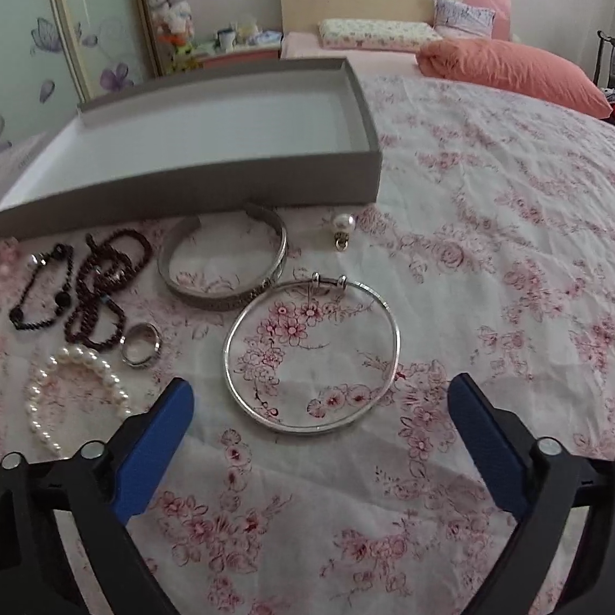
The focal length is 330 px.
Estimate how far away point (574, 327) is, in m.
0.13
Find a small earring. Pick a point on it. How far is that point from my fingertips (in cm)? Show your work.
Where the fingertips would meet: at (323, 378), depth ≈ 12.9 cm
Small earring: at (344, 223), depth ≈ 16.4 cm
Ahead = object depth - fingertip depth = 16.4 - 12.9 = 3.5 cm
Right of the fingertips ≈ 1.0 cm
Down from the fingertips ≈ -6.9 cm
Total distance = sqrt(ahead^2 + right^2 + down^2) = sqrt(3.5^2 + 1.0^2 + (-6.9)^2) = 7.8 cm
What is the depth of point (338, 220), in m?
0.17
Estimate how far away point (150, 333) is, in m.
0.14
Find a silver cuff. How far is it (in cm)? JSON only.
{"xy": [221, 300], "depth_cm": 14.0}
